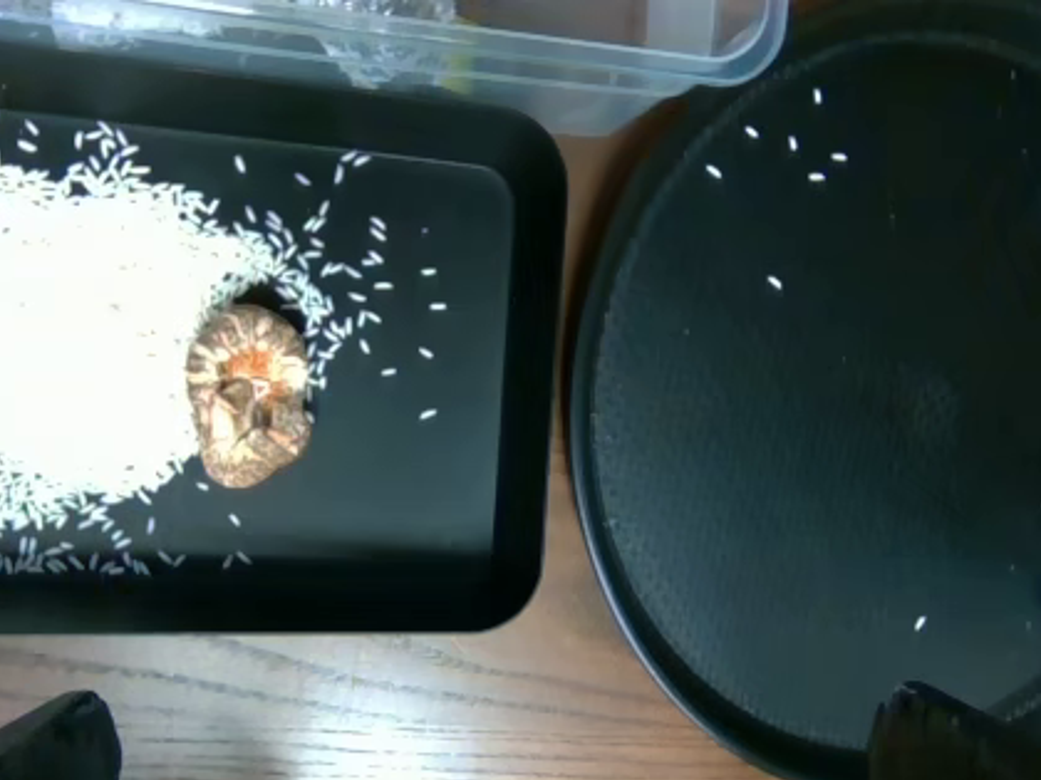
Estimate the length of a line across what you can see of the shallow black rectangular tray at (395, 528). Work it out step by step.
Physical span ≈ 19.5 cm
Edges: (131, 60), (131, 630)
Span in the image = 630 - 60 = 570 px
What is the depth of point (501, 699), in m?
0.340
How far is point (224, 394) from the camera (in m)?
0.281
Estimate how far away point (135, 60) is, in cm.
26.0
